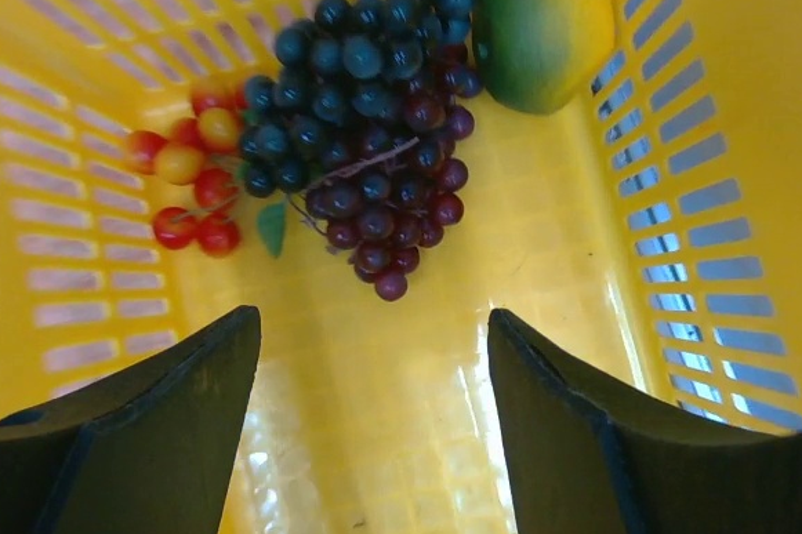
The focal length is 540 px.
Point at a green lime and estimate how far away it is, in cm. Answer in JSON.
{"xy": [544, 29], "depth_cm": 23.5}
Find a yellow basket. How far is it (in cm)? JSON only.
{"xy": [370, 475], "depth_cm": 30.2}
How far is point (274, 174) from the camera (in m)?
0.267
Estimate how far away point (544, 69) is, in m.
0.243
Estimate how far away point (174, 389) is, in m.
0.092
